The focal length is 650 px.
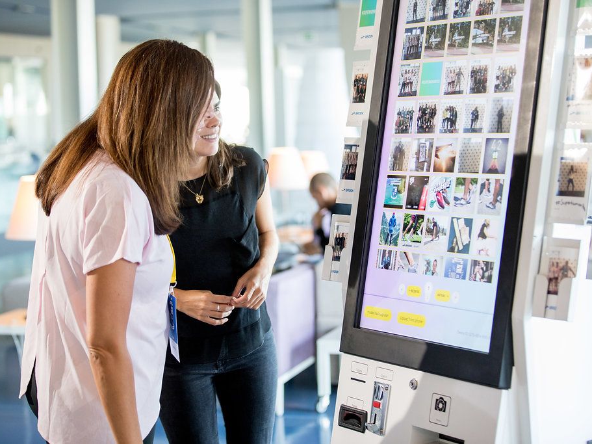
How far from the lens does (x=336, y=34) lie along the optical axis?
13.9 meters

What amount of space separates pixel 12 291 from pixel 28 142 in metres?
5.25

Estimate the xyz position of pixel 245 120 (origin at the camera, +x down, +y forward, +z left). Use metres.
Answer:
(-2.51, 16.17, 1.25)

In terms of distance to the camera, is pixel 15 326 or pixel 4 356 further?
pixel 4 356

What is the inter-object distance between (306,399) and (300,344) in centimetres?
34

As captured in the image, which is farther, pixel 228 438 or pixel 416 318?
pixel 228 438

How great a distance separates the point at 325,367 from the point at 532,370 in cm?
270

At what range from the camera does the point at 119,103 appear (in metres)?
1.14

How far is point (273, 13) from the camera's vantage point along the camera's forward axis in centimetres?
1119

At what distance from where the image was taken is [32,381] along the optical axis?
1.26 m

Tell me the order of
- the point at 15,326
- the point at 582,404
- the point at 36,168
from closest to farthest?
1. the point at 582,404
2. the point at 15,326
3. the point at 36,168

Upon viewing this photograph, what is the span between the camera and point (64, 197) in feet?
3.67

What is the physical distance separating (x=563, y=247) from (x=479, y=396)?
1.01 ft

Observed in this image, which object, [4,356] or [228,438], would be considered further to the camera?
[4,356]

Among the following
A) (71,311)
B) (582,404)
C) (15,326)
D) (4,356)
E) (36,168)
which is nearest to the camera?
(71,311)

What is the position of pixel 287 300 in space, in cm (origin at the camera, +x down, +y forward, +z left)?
(45, 373, 5)

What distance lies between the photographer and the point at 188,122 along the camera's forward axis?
1.17 metres

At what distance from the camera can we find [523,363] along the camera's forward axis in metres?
1.16

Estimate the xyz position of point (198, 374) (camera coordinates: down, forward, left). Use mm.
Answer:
(364, 1567, 233)

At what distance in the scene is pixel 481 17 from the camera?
123 cm

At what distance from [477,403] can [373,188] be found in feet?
1.50

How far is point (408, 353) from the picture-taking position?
127 centimetres

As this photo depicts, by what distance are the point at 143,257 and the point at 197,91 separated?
12.3 inches
